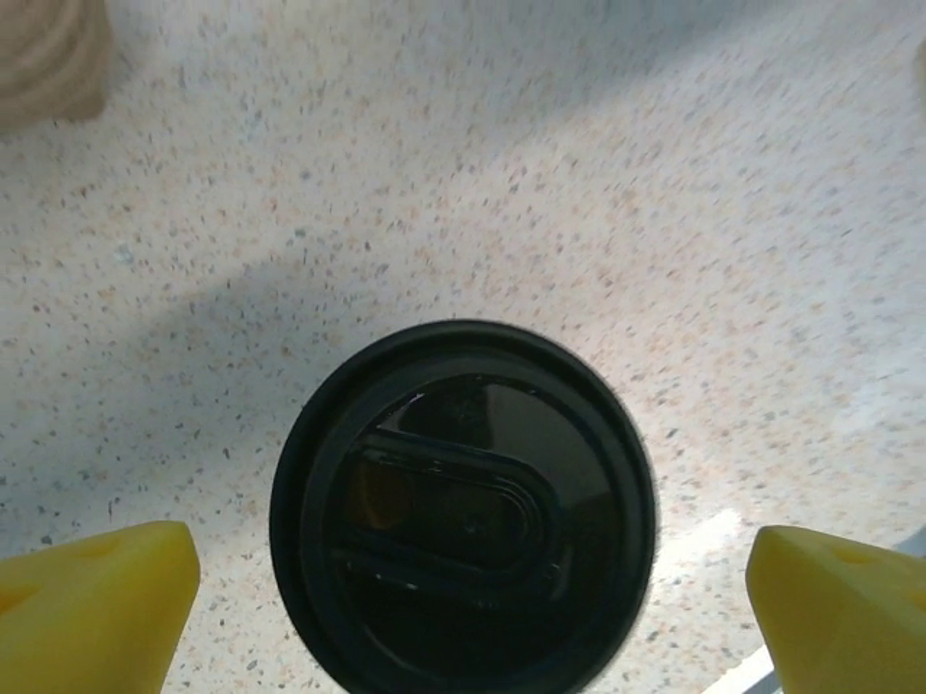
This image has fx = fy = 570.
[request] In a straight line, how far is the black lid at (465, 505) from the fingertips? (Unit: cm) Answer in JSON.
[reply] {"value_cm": 2.7}
